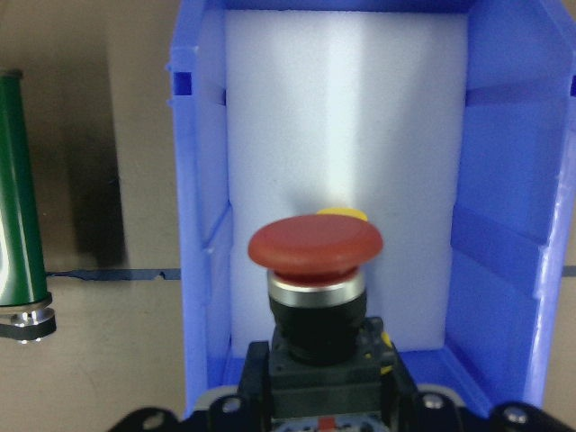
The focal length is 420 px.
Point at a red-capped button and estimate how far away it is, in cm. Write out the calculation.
Position in the image: (312, 247)
Edges: (248, 247), (382, 247)
Span in pixels = 382 - 248 = 134 px
Physical span ≈ 4.7 cm
Depth = focal length · physical span / span in pixels = 420 · 4.7 / 134 = 14.7 cm
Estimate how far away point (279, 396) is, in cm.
12.9
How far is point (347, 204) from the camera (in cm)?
31.4
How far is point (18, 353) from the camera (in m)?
0.352
